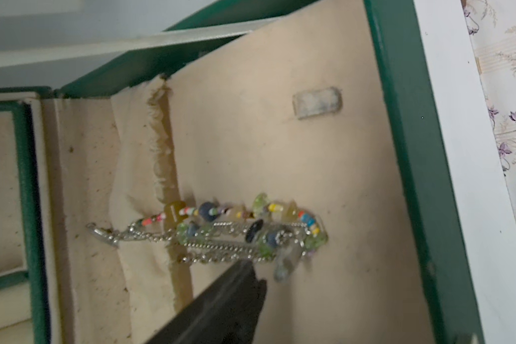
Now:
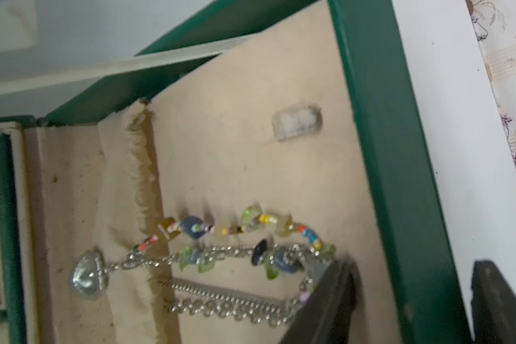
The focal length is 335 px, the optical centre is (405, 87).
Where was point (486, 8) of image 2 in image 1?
[479, 2]
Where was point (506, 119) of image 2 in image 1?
[493, 112]
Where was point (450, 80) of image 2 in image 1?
[441, 71]
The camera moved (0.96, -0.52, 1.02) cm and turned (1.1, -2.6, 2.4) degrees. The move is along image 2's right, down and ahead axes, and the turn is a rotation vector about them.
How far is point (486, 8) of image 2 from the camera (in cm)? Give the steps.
Same point in image 1: (479, 2)
Lens distortion: small, but non-square pixels can throw off triangulation
Estimated depth ≈ 47.8 cm
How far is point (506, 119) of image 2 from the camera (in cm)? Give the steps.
Same point in image 1: (493, 112)
Lens distortion: small
Corrected for the turn = (493, 112) rotated by (-1.1, 2.6, -2.4) degrees = (511, 115)
Shift in x = 511 - 506 = 5 px, too small to triangulate
Estimated depth ≈ 48.7 cm
